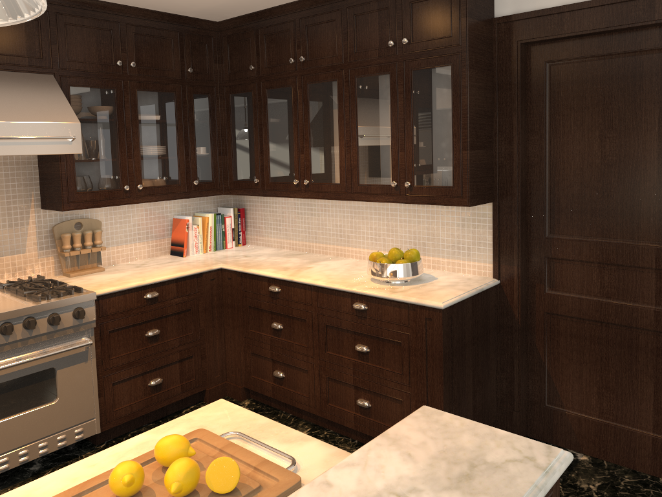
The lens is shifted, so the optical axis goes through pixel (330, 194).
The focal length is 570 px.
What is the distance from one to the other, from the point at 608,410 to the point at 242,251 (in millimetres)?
2578

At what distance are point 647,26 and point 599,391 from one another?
1.83 meters

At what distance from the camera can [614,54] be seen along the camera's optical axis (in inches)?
110

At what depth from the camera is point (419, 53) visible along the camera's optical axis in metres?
3.06

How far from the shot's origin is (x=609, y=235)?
288 centimetres

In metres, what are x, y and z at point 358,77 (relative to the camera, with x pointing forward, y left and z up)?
(3.35, -0.16, 0.68)

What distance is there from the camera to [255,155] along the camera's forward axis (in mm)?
3987

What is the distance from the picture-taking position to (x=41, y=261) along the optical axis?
354cm

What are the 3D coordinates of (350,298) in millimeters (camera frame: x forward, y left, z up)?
(3123, -104, -569)

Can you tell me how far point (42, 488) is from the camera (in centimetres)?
130

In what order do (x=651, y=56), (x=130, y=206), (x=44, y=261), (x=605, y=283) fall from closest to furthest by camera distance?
(x=651, y=56) → (x=605, y=283) → (x=44, y=261) → (x=130, y=206)

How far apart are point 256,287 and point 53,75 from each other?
68.0 inches

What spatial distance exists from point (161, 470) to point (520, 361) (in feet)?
7.67

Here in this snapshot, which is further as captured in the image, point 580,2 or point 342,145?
point 342,145

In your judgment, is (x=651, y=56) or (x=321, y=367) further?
(x=321, y=367)

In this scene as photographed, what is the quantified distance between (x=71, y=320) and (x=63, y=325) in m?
0.05

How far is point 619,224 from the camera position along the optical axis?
284 centimetres

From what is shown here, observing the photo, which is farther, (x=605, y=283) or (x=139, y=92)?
(x=139, y=92)

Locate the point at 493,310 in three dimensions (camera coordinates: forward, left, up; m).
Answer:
(3.18, -0.90, -0.64)

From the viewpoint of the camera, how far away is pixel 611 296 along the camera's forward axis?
9.51ft

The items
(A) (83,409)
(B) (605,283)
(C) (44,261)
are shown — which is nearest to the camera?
(B) (605,283)

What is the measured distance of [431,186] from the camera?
308 cm

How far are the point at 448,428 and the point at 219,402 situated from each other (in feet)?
2.69
